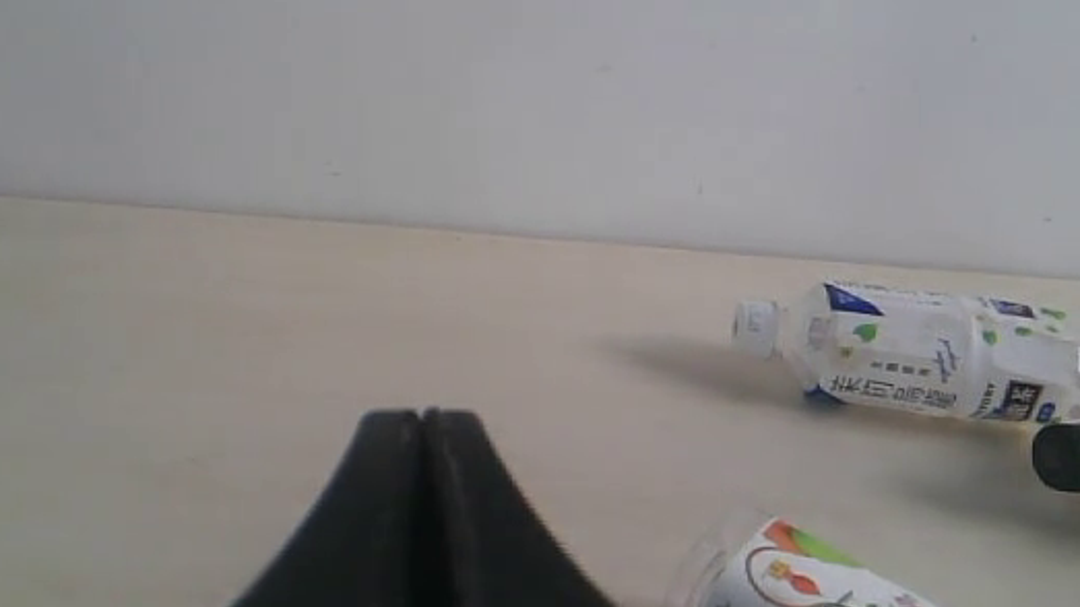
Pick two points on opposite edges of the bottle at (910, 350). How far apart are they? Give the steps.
Actual size ≈ 6.2 cm
Opposite edges: (904, 410), (917, 291)
Apparent size = √((917 - 904)² + (410 - 291)²) = 120 px
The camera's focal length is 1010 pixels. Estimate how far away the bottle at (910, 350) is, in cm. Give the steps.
Depth = focal length × actual size / apparent size = 1010 × 6.2 / 120 = 52.2 cm
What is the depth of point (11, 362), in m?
0.514
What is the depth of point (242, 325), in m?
0.565
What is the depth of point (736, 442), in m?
0.508
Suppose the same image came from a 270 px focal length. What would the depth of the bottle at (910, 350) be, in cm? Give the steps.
Depth = focal length × actual size / apparent size = 270 × 6.2 / 120 = 13.9 cm
